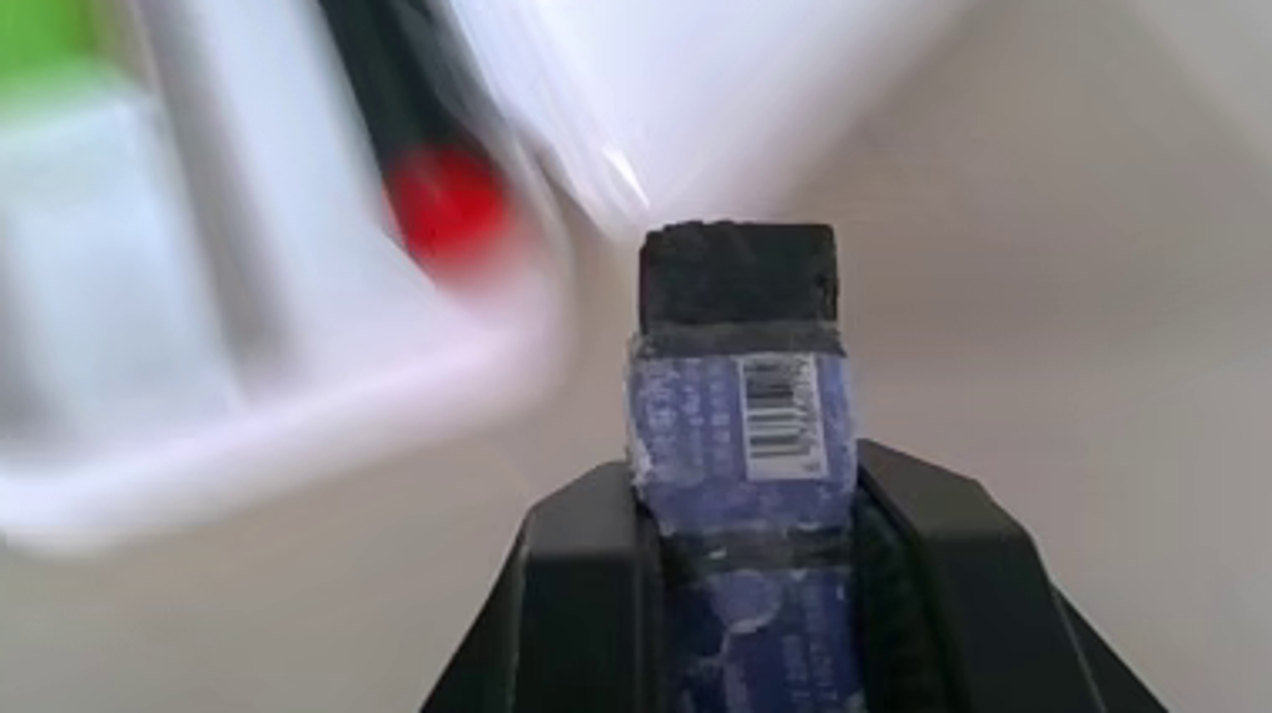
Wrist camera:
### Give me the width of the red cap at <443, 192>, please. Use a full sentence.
The true width of the red cap at <443, 192> is 1.5 cm.

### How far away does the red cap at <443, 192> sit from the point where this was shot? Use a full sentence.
The image puts the red cap at <443, 192> at a depth of 19.1 cm.

